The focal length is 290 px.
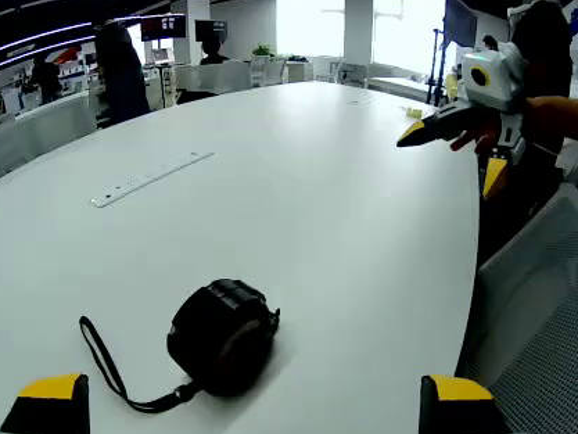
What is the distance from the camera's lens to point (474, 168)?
0.726 meters

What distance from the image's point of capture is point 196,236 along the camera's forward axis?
387 mm

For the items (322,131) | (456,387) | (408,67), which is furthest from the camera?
(408,67)

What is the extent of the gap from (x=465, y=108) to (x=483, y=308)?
269 mm

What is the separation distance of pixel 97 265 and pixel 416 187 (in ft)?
1.898

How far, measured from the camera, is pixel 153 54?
3.144 metres

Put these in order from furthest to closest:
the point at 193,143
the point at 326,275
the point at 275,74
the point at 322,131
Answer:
the point at 275,74 → the point at 322,131 → the point at 193,143 → the point at 326,275

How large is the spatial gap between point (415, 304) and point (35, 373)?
0.426 meters

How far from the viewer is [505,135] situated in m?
0.272

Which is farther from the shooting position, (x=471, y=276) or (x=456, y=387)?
(x=471, y=276)

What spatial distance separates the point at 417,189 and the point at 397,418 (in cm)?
46.0

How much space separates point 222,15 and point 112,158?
7.495m

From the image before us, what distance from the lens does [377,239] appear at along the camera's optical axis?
1.330 feet

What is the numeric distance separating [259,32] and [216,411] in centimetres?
730.2

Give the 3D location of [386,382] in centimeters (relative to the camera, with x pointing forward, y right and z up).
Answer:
(22.5, 9.1, -14.6)

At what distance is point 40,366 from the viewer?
189mm

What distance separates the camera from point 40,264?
312mm

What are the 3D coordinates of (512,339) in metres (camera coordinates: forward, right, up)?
(0.272, 0.293, -0.146)

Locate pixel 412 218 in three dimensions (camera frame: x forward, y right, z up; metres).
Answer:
(0.459, 0.205, 0.001)

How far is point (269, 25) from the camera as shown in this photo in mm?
5713

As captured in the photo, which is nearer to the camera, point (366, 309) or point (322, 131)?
point (366, 309)

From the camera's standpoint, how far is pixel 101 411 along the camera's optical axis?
0.565 feet

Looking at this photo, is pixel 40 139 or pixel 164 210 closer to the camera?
pixel 164 210
